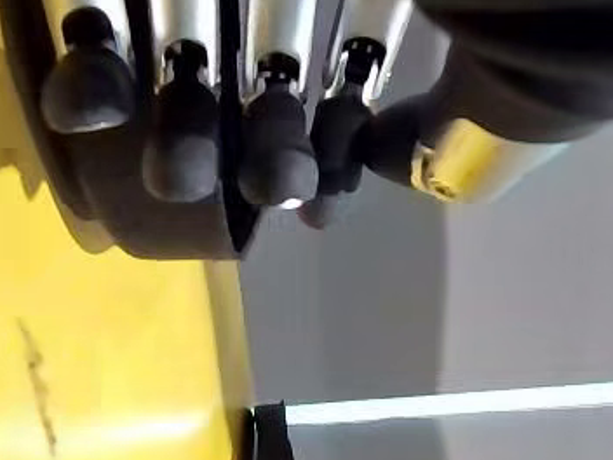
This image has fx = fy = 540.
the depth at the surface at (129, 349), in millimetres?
About 213 mm from the camera.
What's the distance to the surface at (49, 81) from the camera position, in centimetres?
10.5 cm.
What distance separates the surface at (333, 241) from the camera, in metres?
The camera is 0.786 m from the surface at (333, 241).
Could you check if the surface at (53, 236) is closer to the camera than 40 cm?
yes
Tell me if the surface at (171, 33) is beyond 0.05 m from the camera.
yes
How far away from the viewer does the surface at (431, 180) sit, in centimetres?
About 11.5 cm from the camera.
